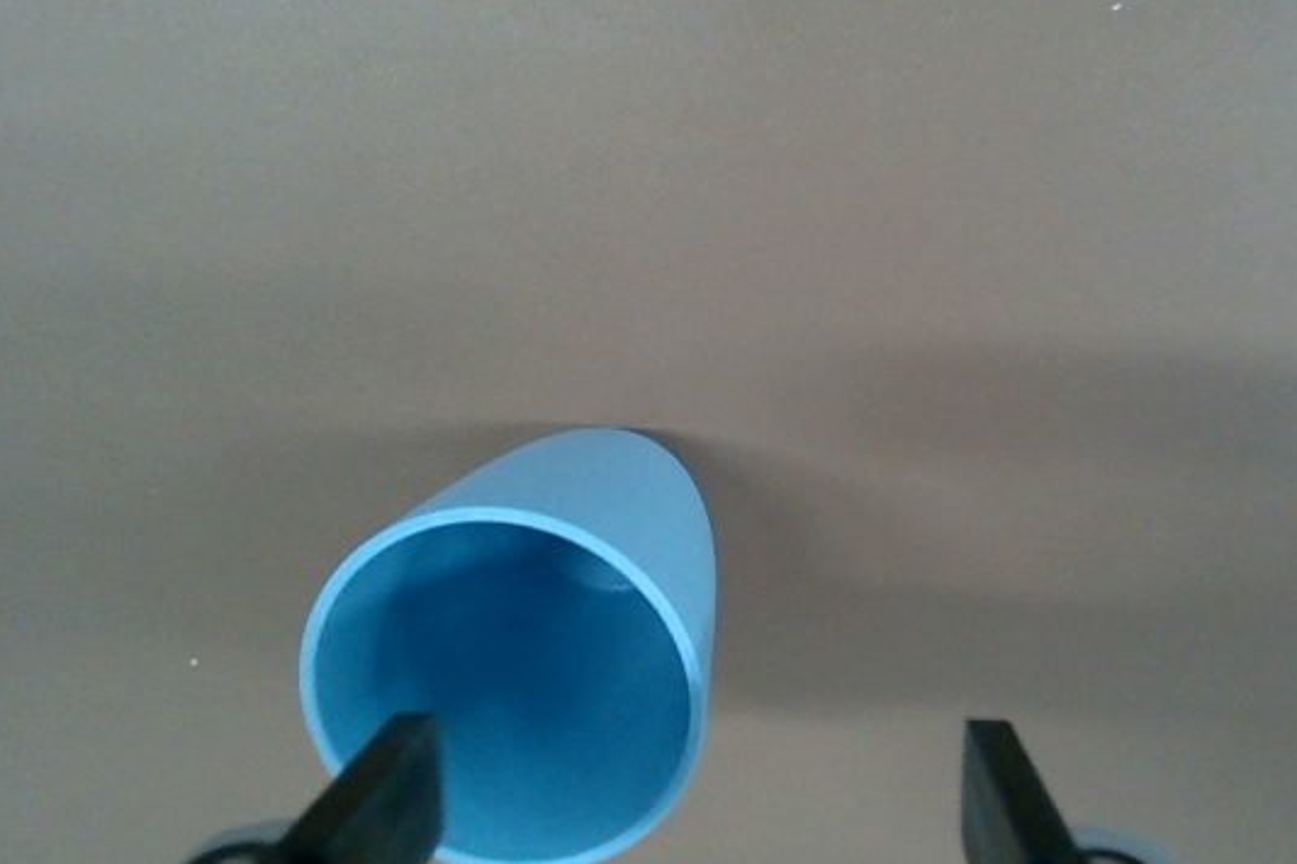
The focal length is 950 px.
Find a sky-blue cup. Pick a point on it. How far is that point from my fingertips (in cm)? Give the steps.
Where the fingertips would meet: pixel (710, 745), depth ≈ 16.4 cm
Sky-blue cup: pixel (536, 607), depth ≈ 26.8 cm
Ahead = object depth − fingertip depth = 26.8 − 16.4 = 10.4 cm
Right of the fingertips ≈ -5.6 cm
Down from the fingertips ≈ -0.2 cm
Total distance = √(ahead² + right² + down²) = √(10.4² + (-5.6)² + (-0.2)²) = 11.8 cm
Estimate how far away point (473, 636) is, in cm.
24.0
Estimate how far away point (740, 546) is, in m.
0.28
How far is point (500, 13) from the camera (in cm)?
24.8
